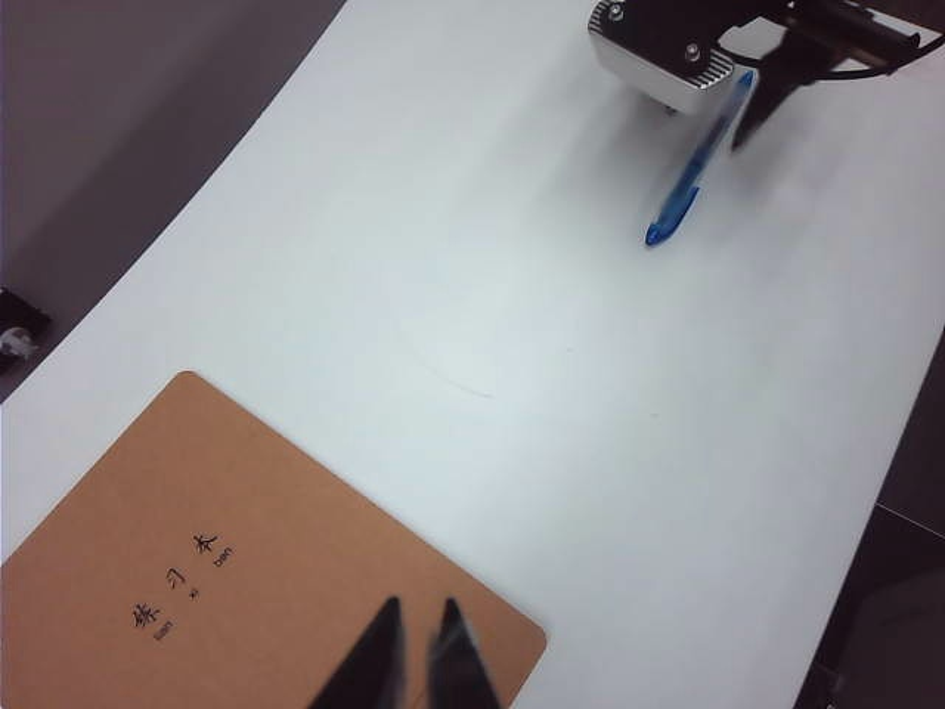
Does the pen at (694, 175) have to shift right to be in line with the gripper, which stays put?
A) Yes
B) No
B
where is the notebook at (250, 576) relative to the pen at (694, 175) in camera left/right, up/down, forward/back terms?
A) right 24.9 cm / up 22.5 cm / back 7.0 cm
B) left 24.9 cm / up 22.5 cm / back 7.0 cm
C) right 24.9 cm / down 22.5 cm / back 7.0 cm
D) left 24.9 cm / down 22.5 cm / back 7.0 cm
D
